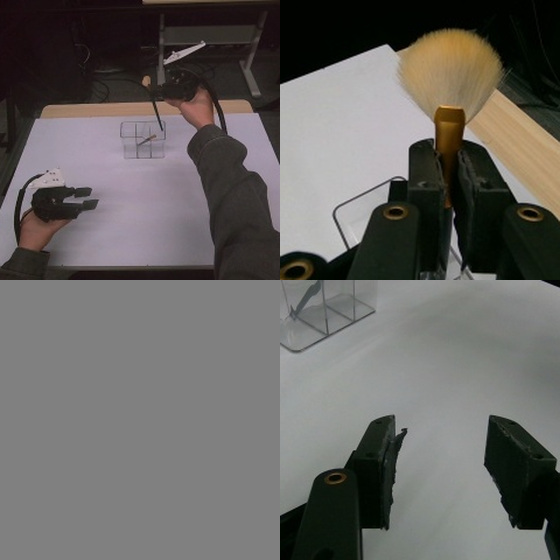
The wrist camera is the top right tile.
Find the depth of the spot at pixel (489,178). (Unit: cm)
8 centimetres

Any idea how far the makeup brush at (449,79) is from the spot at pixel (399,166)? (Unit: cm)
29 centimetres

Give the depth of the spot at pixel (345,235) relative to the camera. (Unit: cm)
22 centimetres

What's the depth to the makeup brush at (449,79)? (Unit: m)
0.10 metres

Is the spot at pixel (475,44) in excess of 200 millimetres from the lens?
no

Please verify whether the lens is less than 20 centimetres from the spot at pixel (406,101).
no

